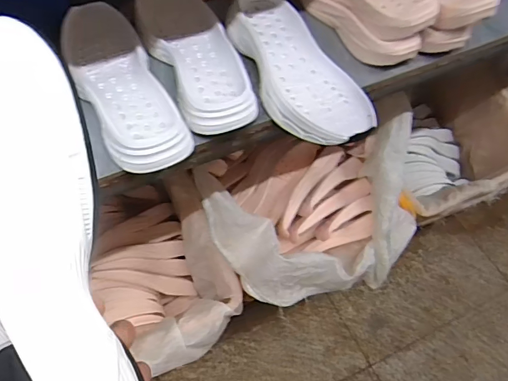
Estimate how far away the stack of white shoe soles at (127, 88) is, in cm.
55.5
